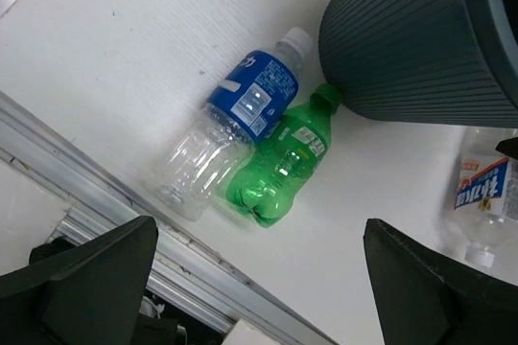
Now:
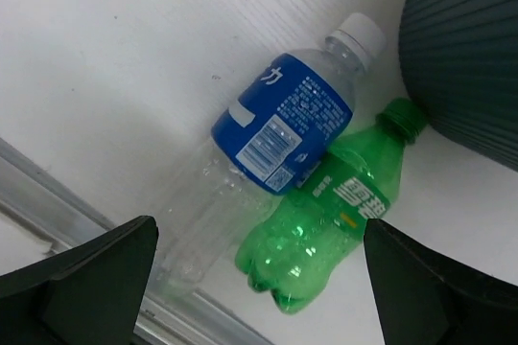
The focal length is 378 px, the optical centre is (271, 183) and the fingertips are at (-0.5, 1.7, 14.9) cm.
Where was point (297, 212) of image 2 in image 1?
[269, 152]
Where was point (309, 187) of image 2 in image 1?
[275, 136]
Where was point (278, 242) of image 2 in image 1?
[257, 175]
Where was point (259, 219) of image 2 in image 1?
[244, 160]
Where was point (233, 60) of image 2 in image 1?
[213, 61]
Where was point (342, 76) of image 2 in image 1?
[291, 63]
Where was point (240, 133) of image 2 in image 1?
[231, 96]
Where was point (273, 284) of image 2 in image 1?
[255, 206]
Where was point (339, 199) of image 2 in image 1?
[296, 140]
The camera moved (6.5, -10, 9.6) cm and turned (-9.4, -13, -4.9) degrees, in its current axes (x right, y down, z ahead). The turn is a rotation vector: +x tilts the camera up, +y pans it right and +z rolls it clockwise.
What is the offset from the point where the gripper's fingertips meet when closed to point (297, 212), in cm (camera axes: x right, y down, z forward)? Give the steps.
Match in image 1: (269, 152)
Lens distortion: small
Without the rotation = (269, 152) rotated by (9.4, 13, 4.9) degrees = (363, 90)
Shift in y = 90 − 212 = -122 px
Pixels from centre = 90 − 183 = -93 px
Depth = (focal length × move down − pixels from centre × move ahead) ÷ shift = (378 × (-10) − (-93) × 9.6) ÷ (-122) = (-3780 − (-892.8)) ÷ (-122) = -2887.2 ÷ (-122) = 23.7 cm
Right of the camera = (x − centre x) × depth ÷ focal length = (297 − 271) × 23.7 ÷ 378 = 1.6 cm
Down from the camera = (y − centre y) × depth ÷ focal length = (212 − 183) × 23.7 ÷ 378 = 1.8 cm
Offset = (right, down, depth) − fingertips = (1.6, 1.8, 23.7) − (-0.5, 1.7, 14.9) = (2.1, 0.1, 8.8) cm
Would the fingertips close on that exact spot? no
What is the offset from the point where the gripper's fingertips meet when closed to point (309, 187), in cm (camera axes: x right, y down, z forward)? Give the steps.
Match in image 1: (275, 136)
Lens distortion: small
Without the rotation = (275, 136) rotated by (9.4, 13, 4.9) degrees = (371, 73)
Shift in y = 73 − 187 = -114 px
Pixels from centre = 73 − 183 = -110 px
Depth = (focal length × move down − pixels from centre × move ahead) ÷ shift = (378 × (-10) − (-110) × 9.6) ÷ (-114) = (-3780 − (-1056)) ÷ (-114) = -2724 ÷ (-114) = 23.9 cm
Right of the camera = (x − centre x) × depth ÷ focal length = (309 − 271) × 23.9 ÷ 378 = 2.4 cm
Down from the camera = (y − centre y) × depth ÷ focal length = (187 − 183) × 23.9 ÷ 378 = 0.3 cm
Offset = (right, down, depth) − fingertips = (2.4, 0.3, 23.9) − (-0.5, 1.7, 14.9) = (2.9, -1.4, 9.0) cm
Would the fingertips close on that exact spot? no
